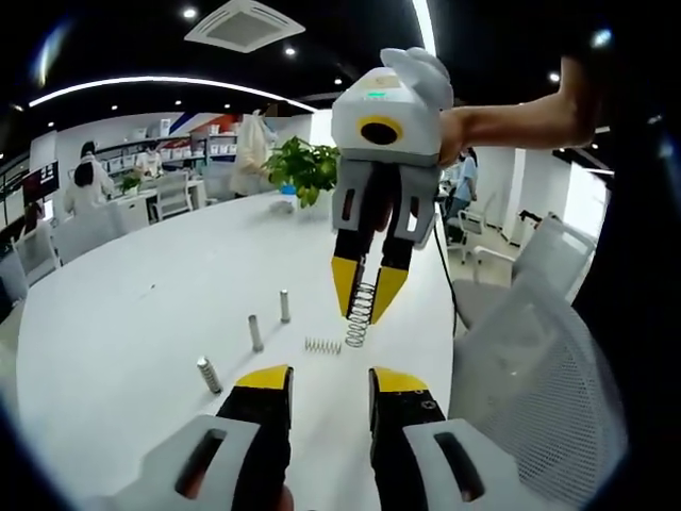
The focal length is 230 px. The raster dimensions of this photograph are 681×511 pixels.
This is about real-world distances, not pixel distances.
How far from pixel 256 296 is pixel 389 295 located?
0.31 metres

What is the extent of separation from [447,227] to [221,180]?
117.56 inches

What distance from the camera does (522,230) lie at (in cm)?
319.5

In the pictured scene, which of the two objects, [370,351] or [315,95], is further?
[315,95]

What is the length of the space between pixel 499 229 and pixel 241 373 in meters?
5.79

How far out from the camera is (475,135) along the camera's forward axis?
17.4 centimetres

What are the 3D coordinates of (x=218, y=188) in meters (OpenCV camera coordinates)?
(-1.243, -0.813, 2.090)

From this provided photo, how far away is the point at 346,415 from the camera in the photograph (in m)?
0.21

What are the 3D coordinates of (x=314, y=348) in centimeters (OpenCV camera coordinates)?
(-2.9, 11.9, 30.3)

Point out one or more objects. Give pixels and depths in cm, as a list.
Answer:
- end pin (209, 376): 19.5 cm
- pins (254, 332): 27.1 cm
- loose spring (322, 345): 31.0 cm
- plant (303, 169): 76.7 cm

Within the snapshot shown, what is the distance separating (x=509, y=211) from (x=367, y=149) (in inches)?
202.60

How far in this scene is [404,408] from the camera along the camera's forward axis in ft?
0.22

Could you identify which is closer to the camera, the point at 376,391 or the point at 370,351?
the point at 376,391

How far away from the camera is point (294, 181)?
78.5cm

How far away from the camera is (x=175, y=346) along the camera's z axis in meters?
0.26

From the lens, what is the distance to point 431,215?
0.496ft

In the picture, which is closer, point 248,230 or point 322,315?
point 322,315

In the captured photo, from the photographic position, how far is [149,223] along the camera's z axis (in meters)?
2.21
